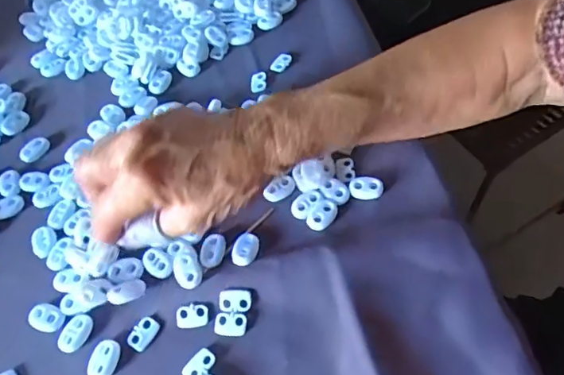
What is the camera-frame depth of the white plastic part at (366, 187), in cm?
35.0
